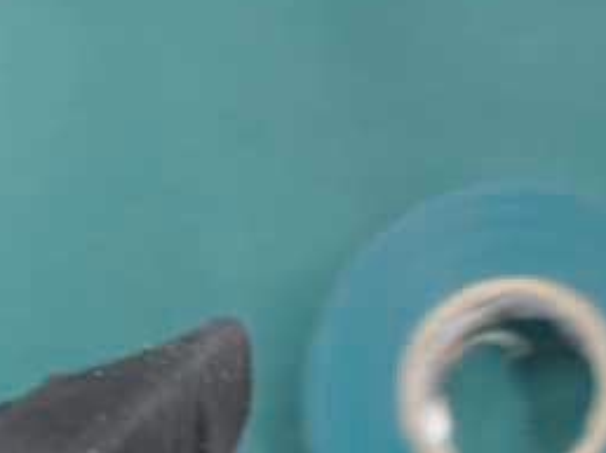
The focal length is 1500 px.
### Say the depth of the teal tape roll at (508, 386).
270 mm

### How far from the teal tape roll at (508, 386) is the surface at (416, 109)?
57 mm

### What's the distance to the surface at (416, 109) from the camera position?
288 mm

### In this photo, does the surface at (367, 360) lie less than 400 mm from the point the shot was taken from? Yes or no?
yes

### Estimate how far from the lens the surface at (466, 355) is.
272 mm

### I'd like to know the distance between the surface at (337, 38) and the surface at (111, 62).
45 mm

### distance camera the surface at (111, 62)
303 mm

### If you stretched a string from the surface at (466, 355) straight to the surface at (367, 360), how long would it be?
23 mm

